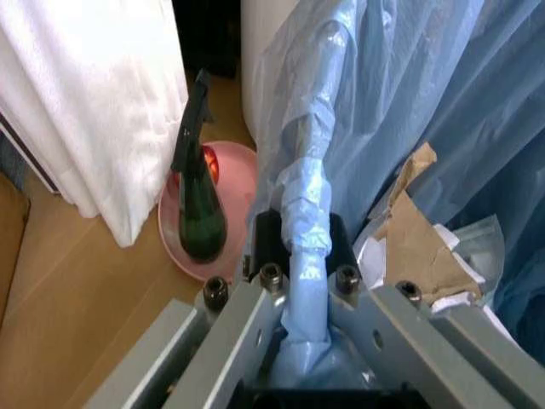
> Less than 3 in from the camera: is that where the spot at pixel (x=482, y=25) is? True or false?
false
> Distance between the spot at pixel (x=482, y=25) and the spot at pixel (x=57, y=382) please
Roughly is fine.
21 in
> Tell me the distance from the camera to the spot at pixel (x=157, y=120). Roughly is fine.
17 in
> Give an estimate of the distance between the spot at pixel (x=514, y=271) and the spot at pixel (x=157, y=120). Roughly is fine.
17 in
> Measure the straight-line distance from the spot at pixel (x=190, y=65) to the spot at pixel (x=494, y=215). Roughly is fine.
24 in
